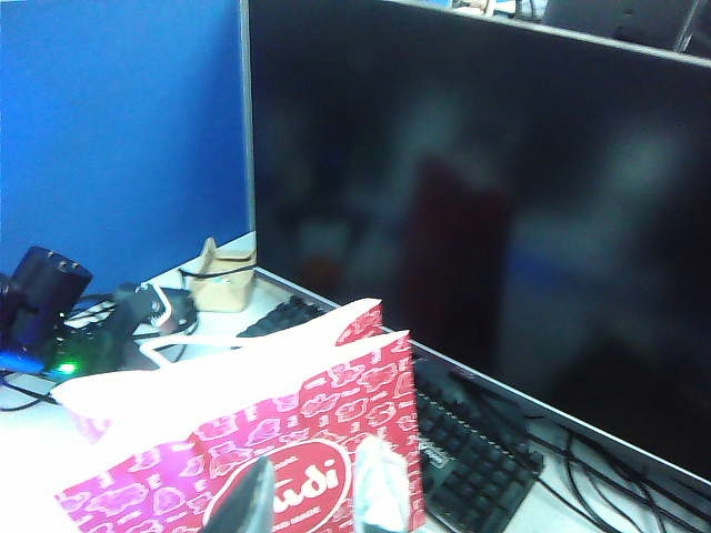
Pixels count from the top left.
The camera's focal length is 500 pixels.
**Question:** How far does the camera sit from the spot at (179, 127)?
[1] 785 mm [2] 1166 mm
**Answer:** [1] 785 mm

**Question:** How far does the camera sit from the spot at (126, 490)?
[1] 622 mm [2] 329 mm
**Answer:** [2] 329 mm

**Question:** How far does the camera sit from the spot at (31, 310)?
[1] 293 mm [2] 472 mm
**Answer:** [2] 472 mm

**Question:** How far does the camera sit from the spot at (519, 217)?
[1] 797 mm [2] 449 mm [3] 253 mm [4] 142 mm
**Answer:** [2] 449 mm

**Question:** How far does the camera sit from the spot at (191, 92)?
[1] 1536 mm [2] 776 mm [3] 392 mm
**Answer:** [2] 776 mm

